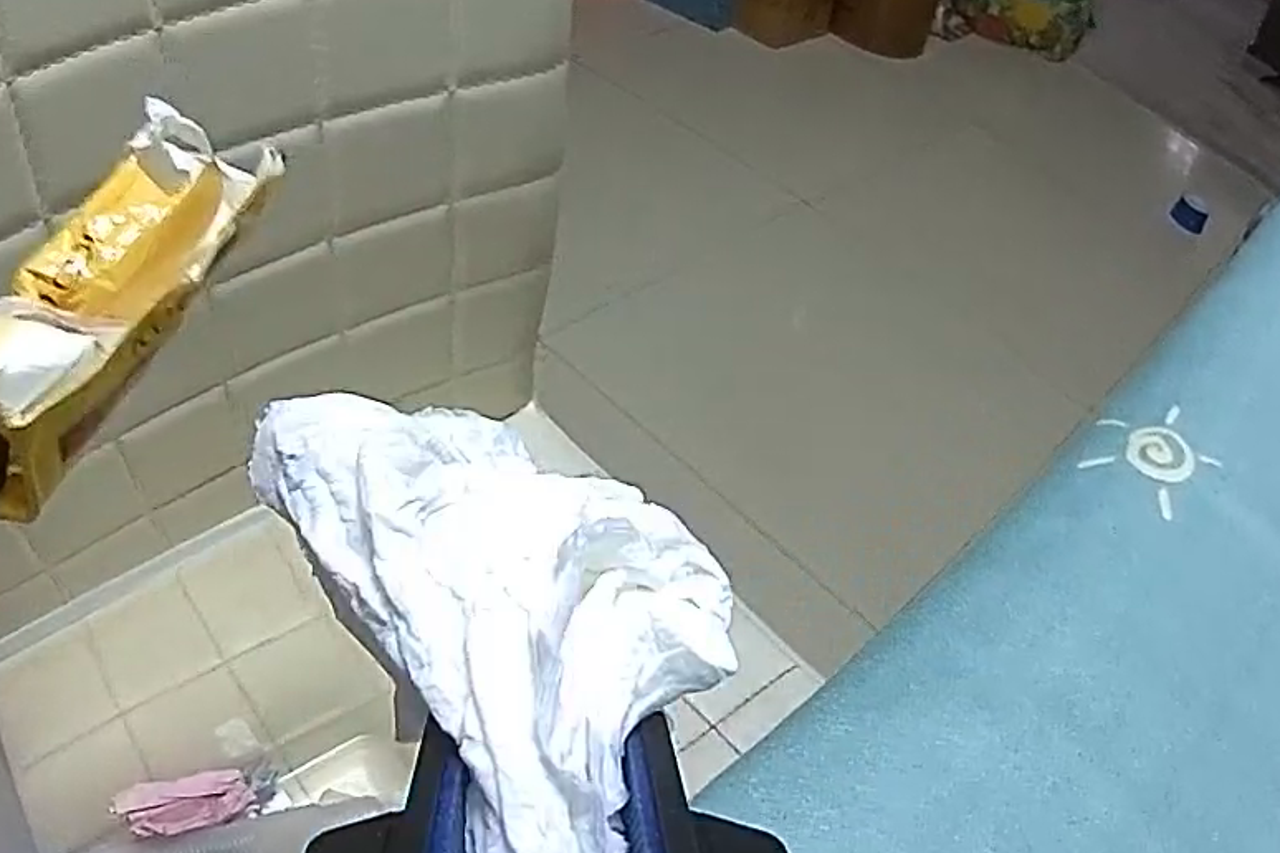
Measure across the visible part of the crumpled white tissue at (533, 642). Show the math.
Actual span ≈ 3.6 cm
Opposite edges: (420, 694), (717, 560)
Span in the image = sqrt((717 - 420)^2 + (694 - 560)^2) = 326 px
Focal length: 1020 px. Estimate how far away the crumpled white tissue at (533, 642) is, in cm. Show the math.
Depth = focal length * actual span / span in the image = 1020 * 3.6 / 326 = 11.3 cm
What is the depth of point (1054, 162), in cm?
177.1
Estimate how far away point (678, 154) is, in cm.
163.8
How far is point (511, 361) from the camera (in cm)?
60.3
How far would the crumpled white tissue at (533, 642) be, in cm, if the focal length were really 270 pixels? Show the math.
Depth = focal length * actual span / span in the image = 270 * 3.6 / 326 = 3.0 cm
